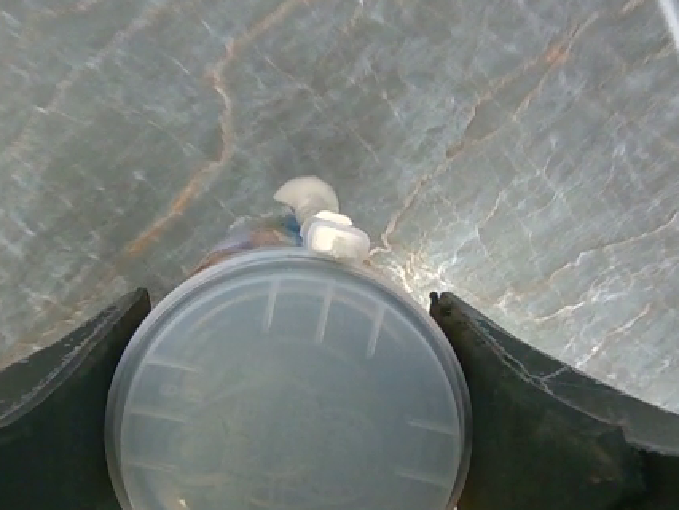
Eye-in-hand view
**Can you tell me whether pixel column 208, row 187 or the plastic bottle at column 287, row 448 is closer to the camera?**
The plastic bottle at column 287, row 448 is closest.

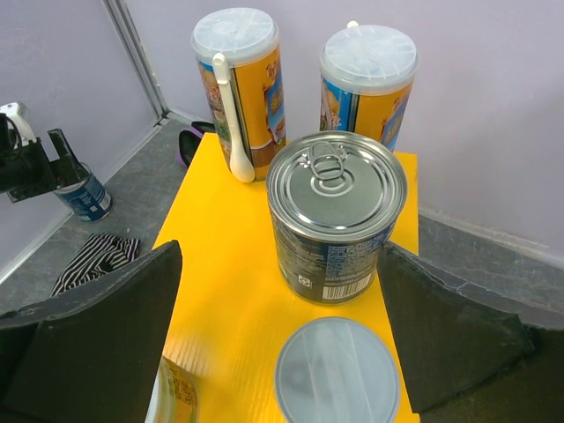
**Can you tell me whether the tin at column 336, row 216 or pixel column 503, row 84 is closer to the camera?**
The tin at column 336, row 216 is closest.

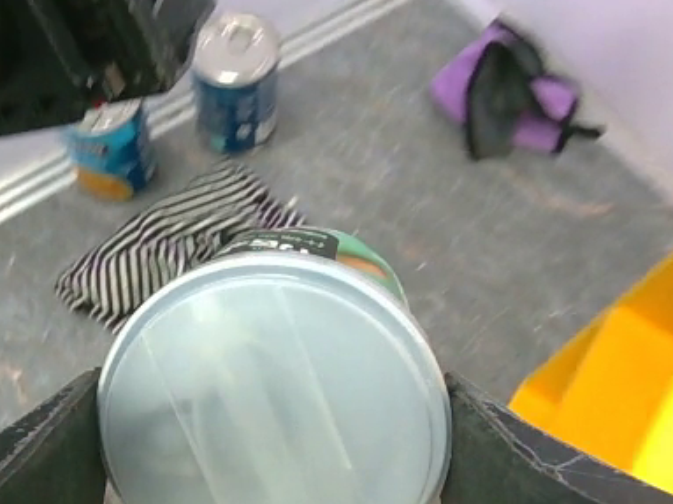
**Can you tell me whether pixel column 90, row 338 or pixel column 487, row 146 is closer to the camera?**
Pixel column 90, row 338 is closest.

